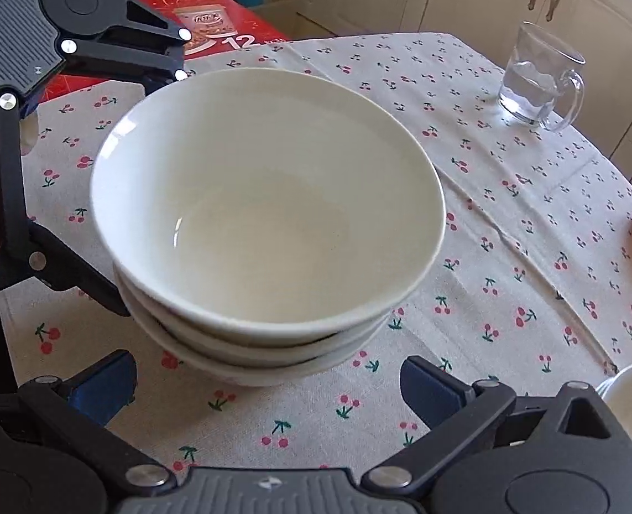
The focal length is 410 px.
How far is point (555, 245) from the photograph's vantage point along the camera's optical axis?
28.0cm

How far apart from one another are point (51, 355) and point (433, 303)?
199mm

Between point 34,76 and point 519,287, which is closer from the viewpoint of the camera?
point 34,76

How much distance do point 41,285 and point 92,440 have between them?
6.06 inches

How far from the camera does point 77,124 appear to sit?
25.7cm

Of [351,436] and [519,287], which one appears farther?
[519,287]

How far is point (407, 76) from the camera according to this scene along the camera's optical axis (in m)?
0.391

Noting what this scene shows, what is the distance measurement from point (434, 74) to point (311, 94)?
318 millimetres

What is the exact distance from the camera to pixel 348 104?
0.152 metres

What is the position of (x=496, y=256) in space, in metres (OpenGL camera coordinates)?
(0.122, 0.001, -0.259)

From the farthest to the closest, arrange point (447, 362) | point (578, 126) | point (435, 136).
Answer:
point (578, 126)
point (435, 136)
point (447, 362)

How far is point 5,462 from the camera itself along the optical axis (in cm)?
4.6

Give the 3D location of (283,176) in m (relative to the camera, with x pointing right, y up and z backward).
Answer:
(-0.013, 0.034, -0.170)

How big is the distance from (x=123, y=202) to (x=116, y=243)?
25mm

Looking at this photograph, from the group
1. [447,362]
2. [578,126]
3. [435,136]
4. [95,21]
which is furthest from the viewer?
[578,126]

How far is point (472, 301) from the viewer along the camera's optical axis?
0.230 meters

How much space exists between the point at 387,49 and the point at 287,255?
1.214ft

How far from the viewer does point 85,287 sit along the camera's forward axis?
0.473 ft

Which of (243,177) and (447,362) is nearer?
(243,177)

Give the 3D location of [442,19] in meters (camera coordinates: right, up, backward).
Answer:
(0.430, 0.767, -1.139)

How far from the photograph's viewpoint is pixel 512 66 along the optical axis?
0.373 meters

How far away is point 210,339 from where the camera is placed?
0.344 feet
